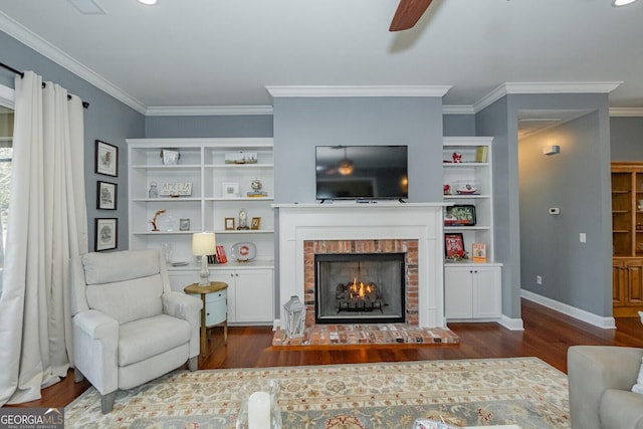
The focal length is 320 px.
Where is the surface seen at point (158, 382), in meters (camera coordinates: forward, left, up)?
(2.55, 1.30, -1.33)

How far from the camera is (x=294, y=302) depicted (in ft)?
11.1

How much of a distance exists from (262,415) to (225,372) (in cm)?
169

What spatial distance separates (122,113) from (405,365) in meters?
4.11

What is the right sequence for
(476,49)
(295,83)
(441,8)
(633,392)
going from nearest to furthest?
(633,392)
(441,8)
(476,49)
(295,83)

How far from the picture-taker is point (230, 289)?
379 cm

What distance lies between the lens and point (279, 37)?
261cm

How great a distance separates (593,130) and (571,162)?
460 mm

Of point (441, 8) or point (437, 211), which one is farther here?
point (437, 211)

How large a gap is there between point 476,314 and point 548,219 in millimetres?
1885

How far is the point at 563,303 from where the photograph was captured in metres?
4.24

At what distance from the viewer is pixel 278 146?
12.1 ft

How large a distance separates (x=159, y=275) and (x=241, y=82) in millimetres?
2162

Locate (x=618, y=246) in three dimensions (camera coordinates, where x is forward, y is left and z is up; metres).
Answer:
(4.20, -3.88, -0.42)

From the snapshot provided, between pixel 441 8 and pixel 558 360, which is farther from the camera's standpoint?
pixel 558 360

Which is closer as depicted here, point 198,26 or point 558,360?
point 198,26

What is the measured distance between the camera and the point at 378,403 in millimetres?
2230

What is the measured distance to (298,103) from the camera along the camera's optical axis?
3.69m

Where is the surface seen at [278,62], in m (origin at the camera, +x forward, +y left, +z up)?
(3.04, 0.40, 1.44)

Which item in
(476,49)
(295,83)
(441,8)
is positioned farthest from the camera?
(295,83)

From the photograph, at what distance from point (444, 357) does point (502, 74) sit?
2909 millimetres

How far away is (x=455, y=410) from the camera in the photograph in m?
2.14

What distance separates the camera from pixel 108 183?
138 inches
